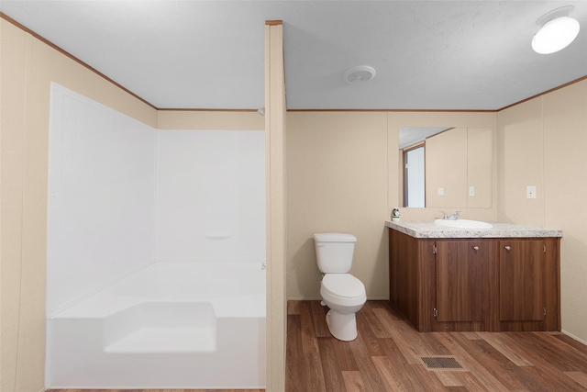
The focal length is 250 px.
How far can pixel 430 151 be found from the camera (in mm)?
2777

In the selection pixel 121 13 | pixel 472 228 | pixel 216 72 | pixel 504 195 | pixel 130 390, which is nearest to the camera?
pixel 121 13

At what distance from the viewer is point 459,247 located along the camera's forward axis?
6.99 feet

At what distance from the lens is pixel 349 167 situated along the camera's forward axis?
2783mm

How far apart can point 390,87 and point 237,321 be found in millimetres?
2191

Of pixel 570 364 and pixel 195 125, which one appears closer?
pixel 570 364

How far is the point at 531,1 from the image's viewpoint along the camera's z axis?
3.97 feet

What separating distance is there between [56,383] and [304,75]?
263 cm

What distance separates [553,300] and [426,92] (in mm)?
2102

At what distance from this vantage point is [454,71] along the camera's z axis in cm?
188

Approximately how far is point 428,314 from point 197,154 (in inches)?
106

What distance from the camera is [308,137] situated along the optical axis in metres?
2.78

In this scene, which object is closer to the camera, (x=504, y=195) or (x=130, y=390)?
(x=130, y=390)

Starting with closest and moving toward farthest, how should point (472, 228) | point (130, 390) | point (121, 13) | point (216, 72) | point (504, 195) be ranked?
1. point (121, 13)
2. point (130, 390)
3. point (216, 72)
4. point (472, 228)
5. point (504, 195)

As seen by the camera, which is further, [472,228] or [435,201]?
[435,201]

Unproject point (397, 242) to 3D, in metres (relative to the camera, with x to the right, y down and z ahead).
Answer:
(1.06, 0.47, 2.53)

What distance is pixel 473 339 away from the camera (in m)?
2.05

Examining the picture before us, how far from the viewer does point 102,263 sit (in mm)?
1973

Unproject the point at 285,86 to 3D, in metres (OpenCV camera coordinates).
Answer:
(-0.07, -0.94, 2.14)

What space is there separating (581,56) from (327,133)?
1.92 meters

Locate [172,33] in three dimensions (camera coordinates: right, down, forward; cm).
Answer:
(-69, -93, 142)

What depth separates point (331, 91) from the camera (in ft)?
7.39

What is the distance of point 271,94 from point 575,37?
67.5 inches
